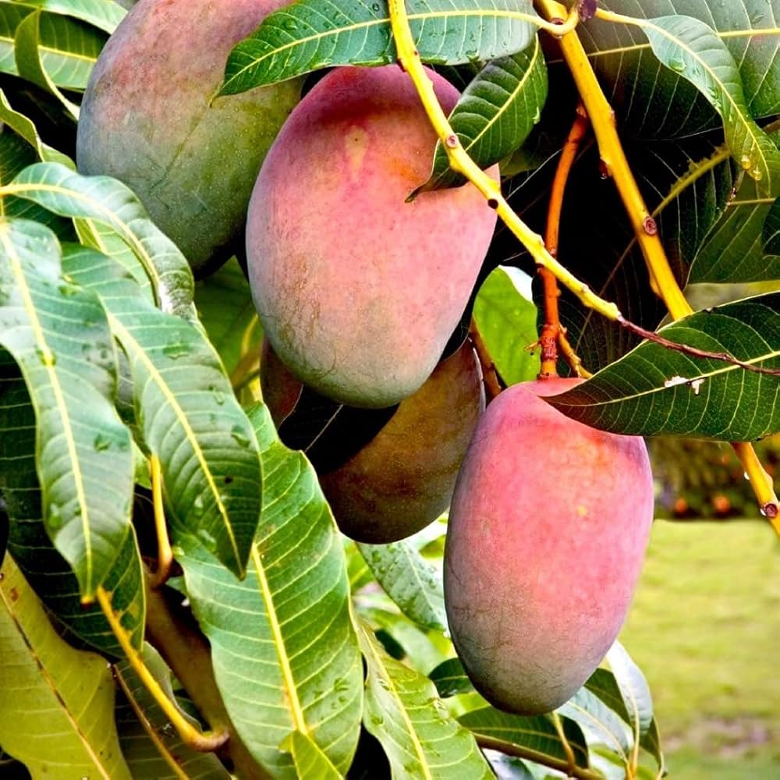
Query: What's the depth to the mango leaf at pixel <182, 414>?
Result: 574 millimetres
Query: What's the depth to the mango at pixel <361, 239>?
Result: 655 millimetres
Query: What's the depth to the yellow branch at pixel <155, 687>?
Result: 673 millimetres
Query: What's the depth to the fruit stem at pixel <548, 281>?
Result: 724 millimetres
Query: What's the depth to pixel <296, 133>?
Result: 679 millimetres
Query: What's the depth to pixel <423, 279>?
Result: 666 millimetres
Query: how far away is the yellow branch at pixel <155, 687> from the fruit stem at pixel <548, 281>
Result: 222 millimetres
